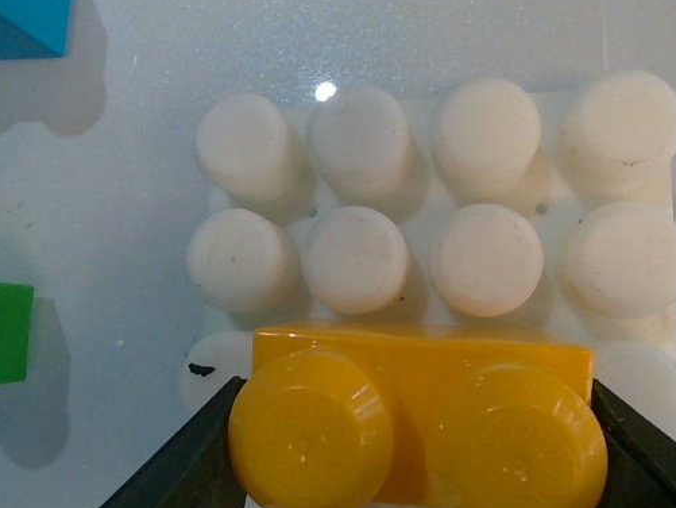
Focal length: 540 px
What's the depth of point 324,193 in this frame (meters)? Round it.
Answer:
0.15 m
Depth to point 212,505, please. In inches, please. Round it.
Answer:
3 in
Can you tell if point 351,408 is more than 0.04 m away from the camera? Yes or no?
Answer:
Yes
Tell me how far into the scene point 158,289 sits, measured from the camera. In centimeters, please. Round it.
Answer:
17 cm
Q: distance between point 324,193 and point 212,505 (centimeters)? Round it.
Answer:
9 cm
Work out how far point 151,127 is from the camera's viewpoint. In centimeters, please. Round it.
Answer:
18 cm
